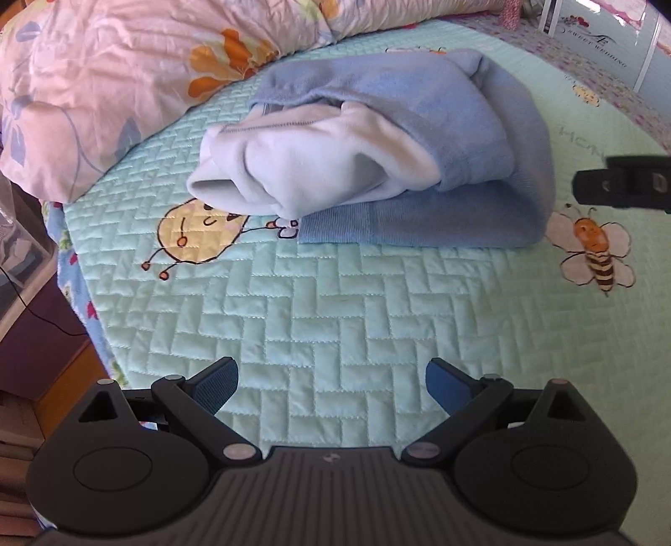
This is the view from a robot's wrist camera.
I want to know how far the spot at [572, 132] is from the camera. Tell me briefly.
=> Roughly 0.334 m.
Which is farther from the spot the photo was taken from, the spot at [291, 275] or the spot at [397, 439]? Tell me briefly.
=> The spot at [291, 275], I'd say.
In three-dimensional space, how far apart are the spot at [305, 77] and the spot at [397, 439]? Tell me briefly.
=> Close to 0.366 m.
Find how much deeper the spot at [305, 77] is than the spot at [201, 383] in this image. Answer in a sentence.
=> The gap is 0.204 m.
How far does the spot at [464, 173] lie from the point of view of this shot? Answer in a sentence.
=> I'd estimate 0.208 m.
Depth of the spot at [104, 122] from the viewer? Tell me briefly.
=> 0.249 m.
